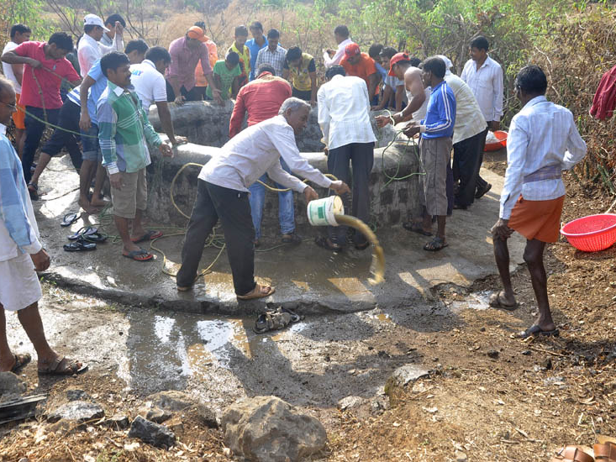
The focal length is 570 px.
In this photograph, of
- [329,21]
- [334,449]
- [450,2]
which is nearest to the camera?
[334,449]

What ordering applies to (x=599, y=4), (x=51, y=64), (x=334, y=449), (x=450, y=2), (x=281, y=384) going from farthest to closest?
(x=450, y=2) → (x=599, y=4) → (x=51, y=64) → (x=281, y=384) → (x=334, y=449)

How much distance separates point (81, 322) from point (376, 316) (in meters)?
2.29

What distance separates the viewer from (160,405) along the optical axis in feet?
10.4

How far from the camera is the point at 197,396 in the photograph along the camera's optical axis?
11.6 feet

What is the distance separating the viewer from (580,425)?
9.81 ft

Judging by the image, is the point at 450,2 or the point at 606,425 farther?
the point at 450,2

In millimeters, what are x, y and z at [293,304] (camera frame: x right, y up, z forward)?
(-115, -592, 4596)

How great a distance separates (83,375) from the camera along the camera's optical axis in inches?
144

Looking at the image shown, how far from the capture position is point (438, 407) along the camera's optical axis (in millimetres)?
3116

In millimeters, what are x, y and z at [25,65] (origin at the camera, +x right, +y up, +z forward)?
(-3132, 1832, 6257)

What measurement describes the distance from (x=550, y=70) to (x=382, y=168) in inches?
132

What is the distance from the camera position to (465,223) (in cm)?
629

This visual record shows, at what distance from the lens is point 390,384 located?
3.50 meters

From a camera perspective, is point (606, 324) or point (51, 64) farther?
point (51, 64)

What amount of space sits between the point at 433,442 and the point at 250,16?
19.3 metres

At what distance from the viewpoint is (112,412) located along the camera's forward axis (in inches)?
128

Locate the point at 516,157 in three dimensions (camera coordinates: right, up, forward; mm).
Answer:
(1392, 492, 3860)

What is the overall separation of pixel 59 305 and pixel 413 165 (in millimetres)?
3686

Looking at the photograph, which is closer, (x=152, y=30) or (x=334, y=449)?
(x=334, y=449)

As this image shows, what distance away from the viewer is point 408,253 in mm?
5564

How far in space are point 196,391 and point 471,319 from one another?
2181 mm

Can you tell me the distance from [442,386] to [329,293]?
1.59m
